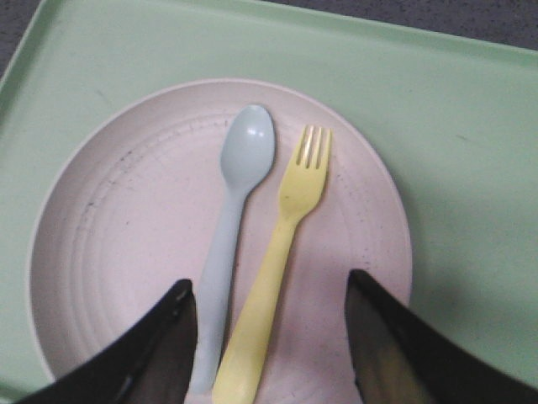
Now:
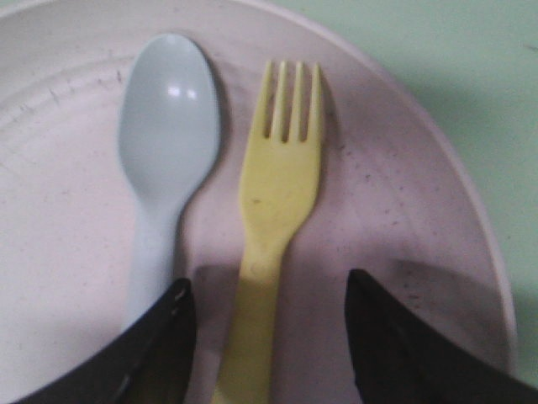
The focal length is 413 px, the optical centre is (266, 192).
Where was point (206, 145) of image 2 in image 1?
[265, 164]
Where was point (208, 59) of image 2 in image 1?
[272, 119]
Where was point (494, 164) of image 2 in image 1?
[426, 199]
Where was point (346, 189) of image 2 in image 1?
[338, 199]
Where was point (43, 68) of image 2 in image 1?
[188, 113]
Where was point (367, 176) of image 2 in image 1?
[350, 193]
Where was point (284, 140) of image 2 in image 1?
[307, 167]
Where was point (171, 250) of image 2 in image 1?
[238, 215]
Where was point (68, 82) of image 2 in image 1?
[199, 122]
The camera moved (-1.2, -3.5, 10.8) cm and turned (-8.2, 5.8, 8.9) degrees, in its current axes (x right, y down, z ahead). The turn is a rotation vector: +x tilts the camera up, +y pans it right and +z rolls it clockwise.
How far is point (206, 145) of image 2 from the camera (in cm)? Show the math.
In image 1: (265, 164)
Lens distortion: small
Without the rotation = (265, 164) rotated by (8.2, -5.8, -8.9) degrees = (214, 107)
Parallax in y = 107 - 145 = -38 px
Pixels from centre = 107 - 192 = -85 px
Depth = (focal length * move down - pixels from centre * move ahead) / parallax = (413 * (-3.5) - (-85) * 10.8) / (-38) = (-1445.5 - (-918)) / (-38) = -527.5 / (-38) = 13.9 cm
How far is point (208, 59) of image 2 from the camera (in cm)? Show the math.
In image 1: (272, 119)
Lens distortion: small
Without the rotation = (272, 119) rotated by (8.2, -5.8, -8.9) degrees = (213, 59)
Parallax in x = 213 - 208 = 5 px, too small to triangulate
Estimated depth ~ 14.0 cm
